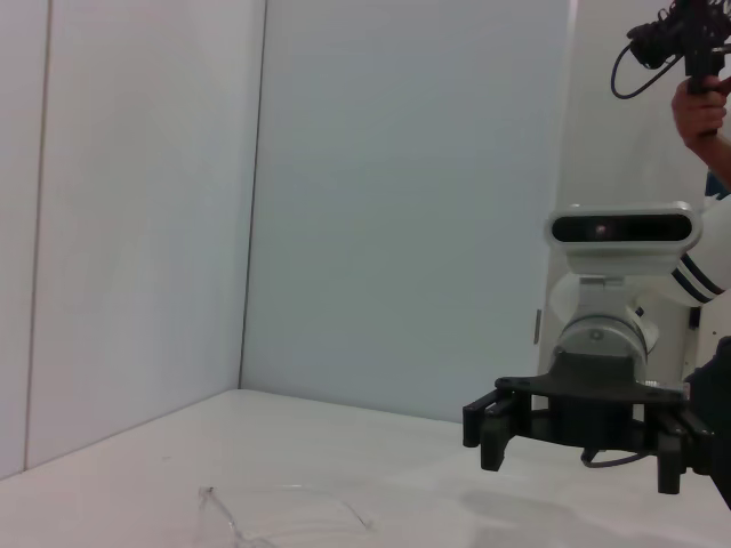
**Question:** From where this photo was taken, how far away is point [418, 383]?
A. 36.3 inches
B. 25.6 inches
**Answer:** A

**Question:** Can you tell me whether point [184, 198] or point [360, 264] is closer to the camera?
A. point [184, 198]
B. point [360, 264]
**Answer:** A

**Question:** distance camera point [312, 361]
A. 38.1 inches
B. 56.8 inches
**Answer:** A

